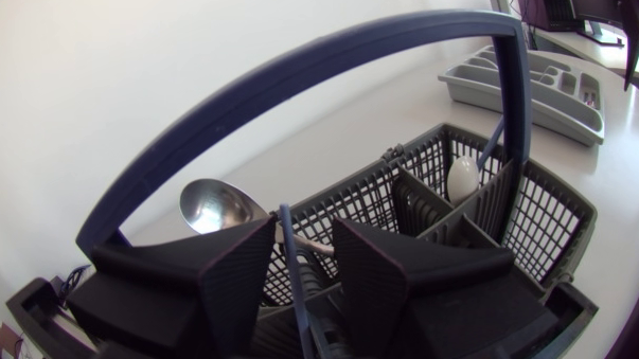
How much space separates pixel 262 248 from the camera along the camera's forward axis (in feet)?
0.275

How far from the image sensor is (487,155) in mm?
141

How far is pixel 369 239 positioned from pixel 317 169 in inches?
13.79

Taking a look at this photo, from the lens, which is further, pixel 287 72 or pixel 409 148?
pixel 409 148

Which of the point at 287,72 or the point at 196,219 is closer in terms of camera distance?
the point at 287,72

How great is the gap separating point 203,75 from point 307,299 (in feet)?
1.632

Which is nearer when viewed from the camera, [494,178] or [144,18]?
[494,178]

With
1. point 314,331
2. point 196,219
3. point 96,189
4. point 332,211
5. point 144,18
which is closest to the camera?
point 314,331

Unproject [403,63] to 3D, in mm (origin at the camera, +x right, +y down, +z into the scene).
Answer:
(267, -355, 653)

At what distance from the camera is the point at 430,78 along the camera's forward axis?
554mm

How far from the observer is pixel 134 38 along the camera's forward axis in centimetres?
32.6

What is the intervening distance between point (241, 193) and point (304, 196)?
22.0cm

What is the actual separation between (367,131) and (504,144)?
13.66 inches

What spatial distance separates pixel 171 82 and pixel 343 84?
427 mm

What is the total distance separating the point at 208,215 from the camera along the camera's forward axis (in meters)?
0.141

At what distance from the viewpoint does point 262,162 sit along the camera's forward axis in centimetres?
51.8

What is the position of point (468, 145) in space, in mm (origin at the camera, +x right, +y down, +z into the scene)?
(116, -24, 159)

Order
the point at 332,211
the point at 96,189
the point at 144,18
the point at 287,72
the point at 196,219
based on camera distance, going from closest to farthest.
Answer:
the point at 287,72 < the point at 196,219 < the point at 332,211 < the point at 144,18 < the point at 96,189

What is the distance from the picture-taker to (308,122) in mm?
594

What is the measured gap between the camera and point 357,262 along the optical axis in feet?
0.248

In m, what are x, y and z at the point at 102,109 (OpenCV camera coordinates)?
(-0.475, -0.142, 0.348)

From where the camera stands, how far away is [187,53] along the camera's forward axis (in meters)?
0.402

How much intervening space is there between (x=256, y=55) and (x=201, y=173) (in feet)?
0.995
